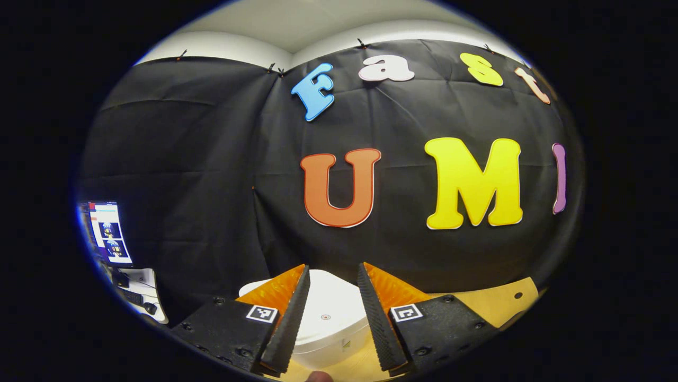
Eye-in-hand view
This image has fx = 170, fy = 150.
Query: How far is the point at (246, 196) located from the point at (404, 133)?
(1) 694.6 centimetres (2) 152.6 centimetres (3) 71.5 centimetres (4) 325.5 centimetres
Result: 3
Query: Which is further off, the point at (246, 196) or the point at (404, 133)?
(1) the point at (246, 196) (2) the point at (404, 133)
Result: 1
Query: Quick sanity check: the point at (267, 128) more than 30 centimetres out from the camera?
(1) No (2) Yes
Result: 2
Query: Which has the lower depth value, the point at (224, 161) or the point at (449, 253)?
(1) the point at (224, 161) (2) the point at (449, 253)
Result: 2
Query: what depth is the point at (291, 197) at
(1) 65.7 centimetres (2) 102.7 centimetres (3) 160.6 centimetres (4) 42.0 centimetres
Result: 1
